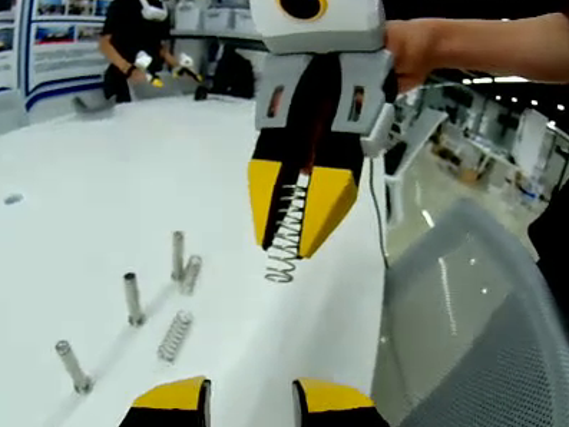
1. the spot at pixel (166,191) vs the spot at pixel (422,136), which is further away
The spot at pixel (422,136), it's more distant.
2. What's the z-distance of the spot at pixel (88,182) from the camera in meters? Round it.
The spot at pixel (88,182) sits about 0.48m away.
3. Say the depth of the spot at pixel (460,118). Report lengths in meters. Round it.
5.20m, roughly.
4. Pick the farther one: the spot at pixel (9,174) or the spot at pixel (255,267).
The spot at pixel (9,174) is the more distant one.
5. How much distance separates the camera from the spot at pixel (280,197) in meters? Round it.
0.16m, roughly.
